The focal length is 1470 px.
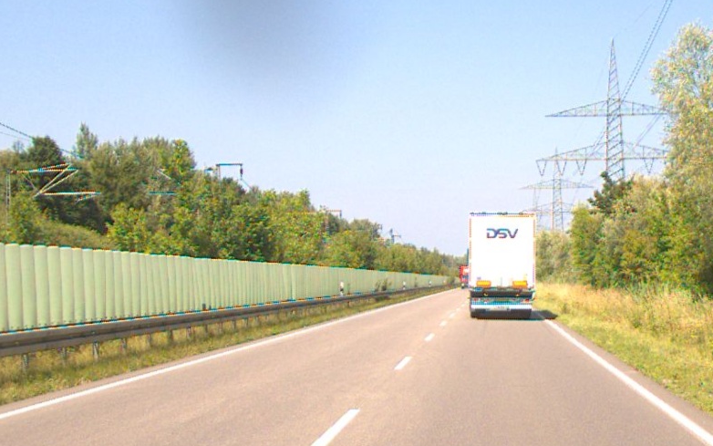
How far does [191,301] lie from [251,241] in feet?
81.2

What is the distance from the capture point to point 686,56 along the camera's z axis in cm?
4388

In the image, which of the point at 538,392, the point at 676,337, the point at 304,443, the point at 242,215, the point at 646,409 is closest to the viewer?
the point at 304,443

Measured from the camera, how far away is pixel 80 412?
57.6 ft

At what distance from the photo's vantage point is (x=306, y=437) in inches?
571

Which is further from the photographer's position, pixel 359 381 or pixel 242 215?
pixel 242 215

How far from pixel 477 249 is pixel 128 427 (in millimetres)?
40258

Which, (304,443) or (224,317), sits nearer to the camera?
(304,443)

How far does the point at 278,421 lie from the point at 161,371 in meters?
9.01

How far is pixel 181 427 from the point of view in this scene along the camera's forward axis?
15735 millimetres

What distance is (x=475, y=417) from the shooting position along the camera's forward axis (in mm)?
16640

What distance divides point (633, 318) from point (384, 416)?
30.8 meters

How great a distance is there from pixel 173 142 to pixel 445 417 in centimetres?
3293

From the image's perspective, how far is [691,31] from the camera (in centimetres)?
4388

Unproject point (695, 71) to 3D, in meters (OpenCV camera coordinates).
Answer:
(10.13, -4.35, 43.58)

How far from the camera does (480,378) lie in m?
23.3

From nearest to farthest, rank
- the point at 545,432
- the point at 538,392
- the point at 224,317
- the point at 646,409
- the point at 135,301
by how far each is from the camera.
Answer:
the point at 545,432 < the point at 646,409 < the point at 538,392 < the point at 135,301 < the point at 224,317

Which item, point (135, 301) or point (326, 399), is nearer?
point (326, 399)

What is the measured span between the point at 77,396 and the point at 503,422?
6475 millimetres

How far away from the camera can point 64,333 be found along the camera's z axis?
75.8 feet

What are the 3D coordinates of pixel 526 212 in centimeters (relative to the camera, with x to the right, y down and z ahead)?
(640, -39, 5515)

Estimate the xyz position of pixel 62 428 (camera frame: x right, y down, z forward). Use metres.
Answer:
(-3.06, 2.05, 15.78)

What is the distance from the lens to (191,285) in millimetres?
34821
